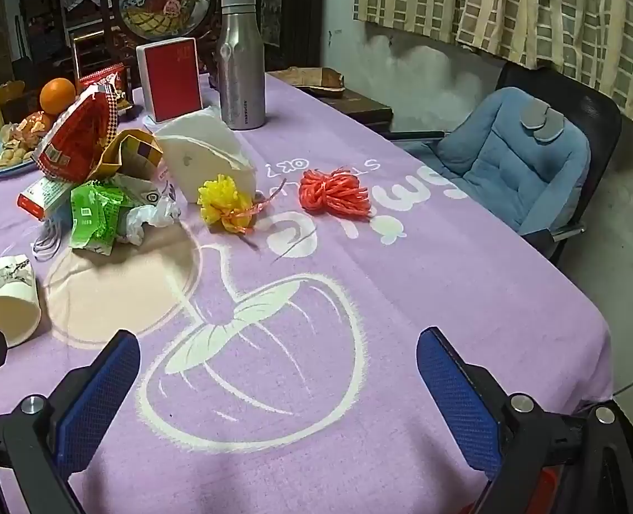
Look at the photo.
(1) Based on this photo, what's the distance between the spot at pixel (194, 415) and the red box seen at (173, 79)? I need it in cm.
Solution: Best guess: 54.3 cm.
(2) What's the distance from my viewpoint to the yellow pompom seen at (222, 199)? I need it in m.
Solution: 0.283 m from the camera.
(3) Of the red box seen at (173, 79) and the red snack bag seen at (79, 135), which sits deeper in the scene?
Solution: I'd go with the red box.
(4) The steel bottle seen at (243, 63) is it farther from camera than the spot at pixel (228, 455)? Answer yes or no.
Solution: yes
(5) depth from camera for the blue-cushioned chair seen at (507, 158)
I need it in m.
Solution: Approximately 0.769 m.
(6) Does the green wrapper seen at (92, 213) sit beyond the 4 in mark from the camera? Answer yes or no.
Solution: yes
